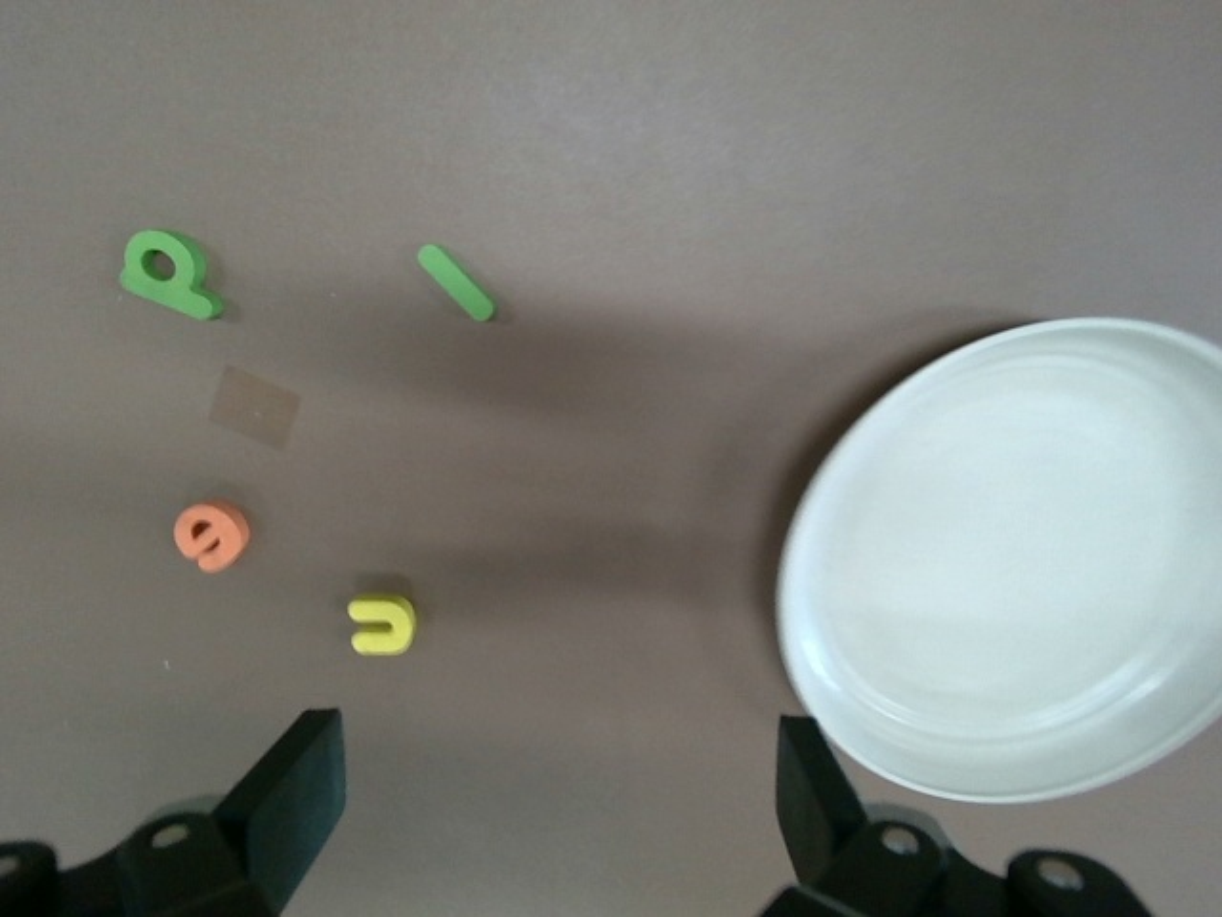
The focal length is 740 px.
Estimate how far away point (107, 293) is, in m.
0.27
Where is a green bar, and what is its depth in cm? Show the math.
Position in the image: (443, 268)
Endpoints: (421, 248), (489, 315)
Size in pixels = sqrt((489 - 421)^2 + (315 - 248)^2) = 95 px
Real size: about 3.2 cm
Distance = focal length * real size / size in pixels = 740 * 3.2 / 95 = 24.9 cm
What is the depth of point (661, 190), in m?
0.26
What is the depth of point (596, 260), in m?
0.26
